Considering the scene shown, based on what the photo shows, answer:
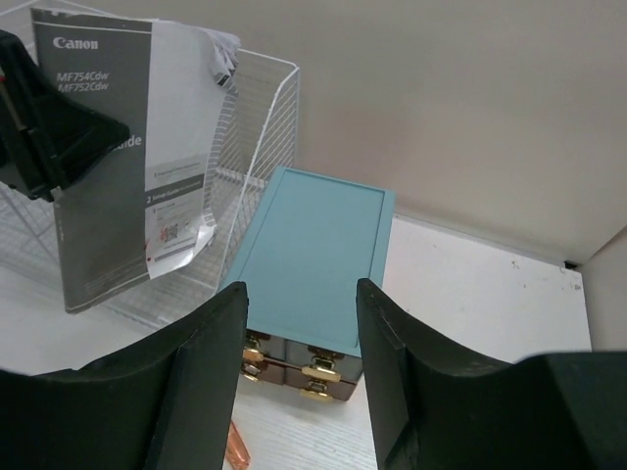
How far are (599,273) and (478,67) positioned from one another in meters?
0.386

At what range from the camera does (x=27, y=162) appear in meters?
0.233

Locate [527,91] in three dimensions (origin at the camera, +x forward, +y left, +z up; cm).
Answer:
(47.5, -26.3, 18.1)

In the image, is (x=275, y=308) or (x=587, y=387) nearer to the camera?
(x=587, y=387)

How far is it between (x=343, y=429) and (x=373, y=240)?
22.7 centimetres

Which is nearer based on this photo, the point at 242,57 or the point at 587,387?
the point at 587,387

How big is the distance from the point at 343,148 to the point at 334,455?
1.453 feet

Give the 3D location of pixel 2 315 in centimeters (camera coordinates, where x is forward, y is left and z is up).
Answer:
(50.9, 41.6, -10.4)

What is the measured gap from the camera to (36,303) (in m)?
0.524

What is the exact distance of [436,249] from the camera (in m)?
0.639

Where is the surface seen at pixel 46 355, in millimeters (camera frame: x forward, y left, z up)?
(482, 339, -149)

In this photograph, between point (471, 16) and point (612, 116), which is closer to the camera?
point (471, 16)

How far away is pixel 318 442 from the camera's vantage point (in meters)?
0.447

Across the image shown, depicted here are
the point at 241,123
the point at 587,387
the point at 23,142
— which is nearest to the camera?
the point at 587,387

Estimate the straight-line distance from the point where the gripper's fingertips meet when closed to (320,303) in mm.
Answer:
251

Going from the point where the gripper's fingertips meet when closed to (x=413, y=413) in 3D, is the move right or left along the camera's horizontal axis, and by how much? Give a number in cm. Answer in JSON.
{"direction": "right", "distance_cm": 2.2}

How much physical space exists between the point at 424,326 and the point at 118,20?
294 mm

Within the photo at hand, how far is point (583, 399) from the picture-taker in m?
0.031

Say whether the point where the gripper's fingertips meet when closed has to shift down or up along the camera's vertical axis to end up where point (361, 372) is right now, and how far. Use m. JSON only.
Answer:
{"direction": "down", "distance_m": 0.115}

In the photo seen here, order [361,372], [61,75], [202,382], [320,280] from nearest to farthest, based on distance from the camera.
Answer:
[202,382] → [61,75] → [361,372] → [320,280]

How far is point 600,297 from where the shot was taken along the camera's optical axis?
582mm

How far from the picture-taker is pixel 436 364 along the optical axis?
69mm

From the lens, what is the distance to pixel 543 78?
0.458 m

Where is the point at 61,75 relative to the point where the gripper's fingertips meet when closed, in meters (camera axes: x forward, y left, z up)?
(0.104, 0.163, 0.126)

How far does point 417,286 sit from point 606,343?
268 mm

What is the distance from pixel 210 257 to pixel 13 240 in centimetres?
29.9

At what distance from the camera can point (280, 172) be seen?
504 millimetres
